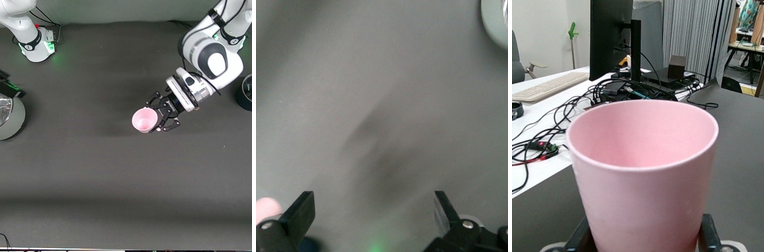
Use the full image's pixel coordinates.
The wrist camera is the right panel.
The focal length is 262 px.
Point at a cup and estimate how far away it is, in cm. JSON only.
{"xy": [643, 184], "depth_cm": 9.3}
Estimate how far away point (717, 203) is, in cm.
62.2
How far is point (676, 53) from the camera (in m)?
2.628
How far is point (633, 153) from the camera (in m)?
0.157
